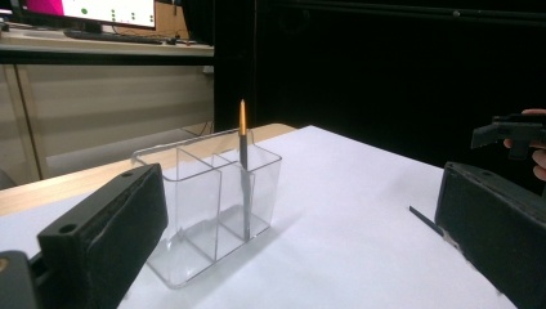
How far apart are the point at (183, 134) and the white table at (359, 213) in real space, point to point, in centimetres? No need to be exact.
194 centimeters

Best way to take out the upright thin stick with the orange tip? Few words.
grip the shaft, lift straight up

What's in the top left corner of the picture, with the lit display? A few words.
a computer monitor

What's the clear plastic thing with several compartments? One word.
organizer

